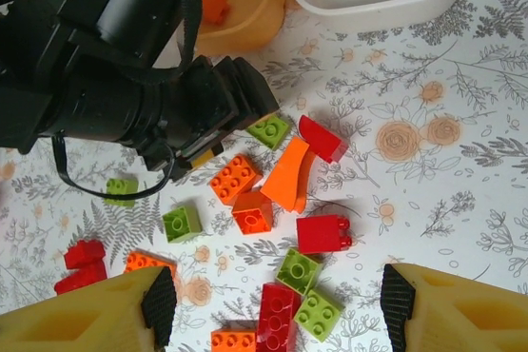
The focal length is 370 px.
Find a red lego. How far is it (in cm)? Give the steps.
Position in the image: (321, 233)
Edges: (298, 236), (346, 231)
Span in the image = sqrt((346 - 298)^2 + (236 - 231)^2) = 48 px
Real span: about 4.3 cm
Distance from the camera = focal length * real span / span in the image = 370 * 4.3 / 48 = 33.1 cm
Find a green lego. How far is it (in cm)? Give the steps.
Position in the image: (319, 314)
Edges: (301, 305), (334, 325)
Span in the image = sqrt((334 - 301)^2 + (325 - 305)^2) = 39 px
Real span: about 3.3 cm
Distance from the camera = focal length * real span / span in the image = 370 * 3.3 / 39 = 31.3 cm
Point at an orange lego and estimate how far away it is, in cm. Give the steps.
Position in the image: (240, 174)
Edges: (219, 196), (251, 164)
Span in the image = sqrt((251 - 219)^2 + (196 - 164)^2) = 45 px
Real span: about 4.8 cm
Distance from the camera = focal length * real span / span in the image = 370 * 4.8 / 45 = 39.5 cm
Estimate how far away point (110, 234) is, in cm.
45.9
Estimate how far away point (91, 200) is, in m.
0.485
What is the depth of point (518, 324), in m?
0.065
